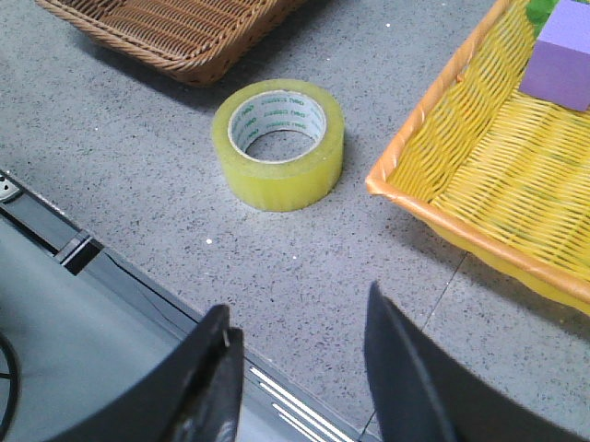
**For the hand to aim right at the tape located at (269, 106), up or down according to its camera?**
up

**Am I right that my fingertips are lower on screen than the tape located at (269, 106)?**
yes

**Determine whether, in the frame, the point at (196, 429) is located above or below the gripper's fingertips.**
below

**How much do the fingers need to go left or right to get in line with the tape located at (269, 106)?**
2.6 centimetres to the left

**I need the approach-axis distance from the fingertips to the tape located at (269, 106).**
31.8 centimetres

